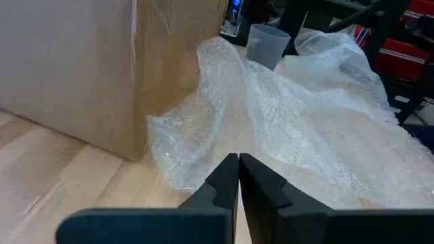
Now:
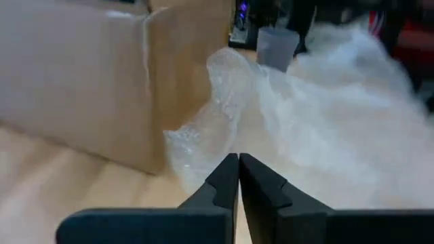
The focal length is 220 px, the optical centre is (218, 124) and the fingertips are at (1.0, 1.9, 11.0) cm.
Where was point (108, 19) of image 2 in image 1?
out of view
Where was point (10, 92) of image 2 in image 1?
out of view
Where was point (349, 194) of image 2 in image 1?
[327, 192]
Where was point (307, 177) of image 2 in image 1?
[288, 173]
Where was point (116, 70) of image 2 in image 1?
[99, 48]
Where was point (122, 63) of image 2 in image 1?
[106, 41]
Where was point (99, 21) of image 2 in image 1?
out of view
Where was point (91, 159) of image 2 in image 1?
[65, 141]
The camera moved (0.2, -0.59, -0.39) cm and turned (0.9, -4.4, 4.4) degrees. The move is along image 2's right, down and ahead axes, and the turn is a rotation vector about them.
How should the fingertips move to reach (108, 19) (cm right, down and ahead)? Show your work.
Match in image 1: out of view, so can't triangulate
Depth by eye ≈ 16.0 cm
Right of the camera = (x − centre x) × depth ÷ focal length = (108 − 218) × 16.0 ÷ 220 = -8.0 cm
Down from the camera = (y − centre y) × depth ÷ focal length = (19 − 124) × 16.0 ÷ 220 = -7.6 cm
From the fingertips = (right, down, depth) − fingertips = (-8.0, -7.6, 16.0) − (1.0, 1.9, 11.0) = (-9.0, -9.5, 5.0) cm
Is that point where the fingertips would close? no
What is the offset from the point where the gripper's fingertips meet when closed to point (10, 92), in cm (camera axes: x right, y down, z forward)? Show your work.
Match in image 1: out of view, so can't triangulate
Depth by eye ≈ 22.8 cm
Right of the camera ≈ -21.9 cm
Down from the camera ≈ -3.3 cm
From the fingertips = (right, down, depth) − fingertips = (-21.9, -3.3, 22.8) − (1.0, 1.9, 11.0) = (-22.9, -5.2, 11.8) cm
Is that point where the fingertips would close? no
